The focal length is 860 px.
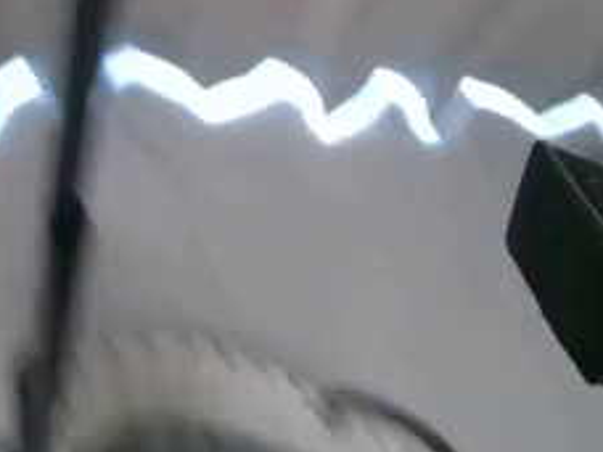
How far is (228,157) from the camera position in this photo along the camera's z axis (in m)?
1.397

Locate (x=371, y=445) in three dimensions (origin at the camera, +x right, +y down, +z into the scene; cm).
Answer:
(5.6, 18.7, 77.5)

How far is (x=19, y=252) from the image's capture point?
120.2cm

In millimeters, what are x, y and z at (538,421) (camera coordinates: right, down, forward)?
(332, 281, 1350)

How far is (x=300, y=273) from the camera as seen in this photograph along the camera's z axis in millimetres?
1349

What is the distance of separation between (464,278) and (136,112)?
580 millimetres

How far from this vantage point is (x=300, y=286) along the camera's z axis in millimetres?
1336

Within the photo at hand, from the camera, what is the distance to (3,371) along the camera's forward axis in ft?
3.702

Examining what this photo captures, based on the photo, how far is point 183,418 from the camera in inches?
33.46

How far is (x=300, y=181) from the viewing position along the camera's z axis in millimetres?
1419

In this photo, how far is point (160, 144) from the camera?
53.82 inches

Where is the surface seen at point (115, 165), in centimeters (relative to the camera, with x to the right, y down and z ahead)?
(-29.2, -9.6, 132.6)

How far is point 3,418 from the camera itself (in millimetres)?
1102
